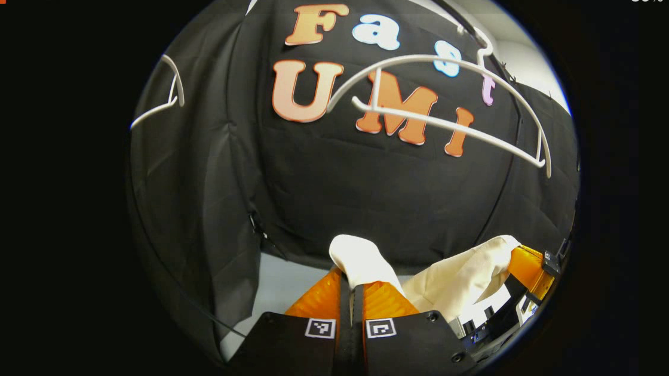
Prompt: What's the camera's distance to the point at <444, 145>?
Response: 75.2 centimeters

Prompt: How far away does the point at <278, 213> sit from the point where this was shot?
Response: 98.6 centimeters

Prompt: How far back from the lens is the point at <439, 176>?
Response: 83.1 centimeters

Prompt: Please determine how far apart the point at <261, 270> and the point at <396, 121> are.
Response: 127.3 centimeters

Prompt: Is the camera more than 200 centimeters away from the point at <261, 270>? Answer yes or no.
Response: no

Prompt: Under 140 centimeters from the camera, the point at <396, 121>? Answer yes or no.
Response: yes

